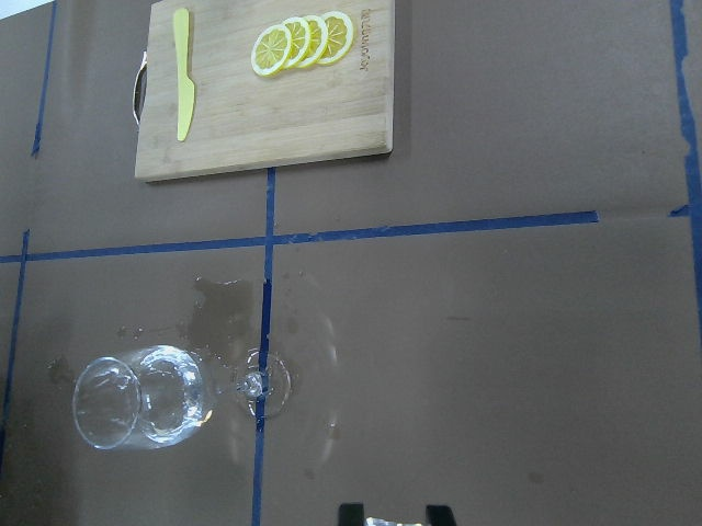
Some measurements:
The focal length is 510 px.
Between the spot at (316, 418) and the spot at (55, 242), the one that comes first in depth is the spot at (316, 418).
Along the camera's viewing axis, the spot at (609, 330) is 41.4 cm out.
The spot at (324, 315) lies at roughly 51.5 cm from the camera.
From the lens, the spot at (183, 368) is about 39.0 cm away.
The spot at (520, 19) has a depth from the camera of 48.2 cm.
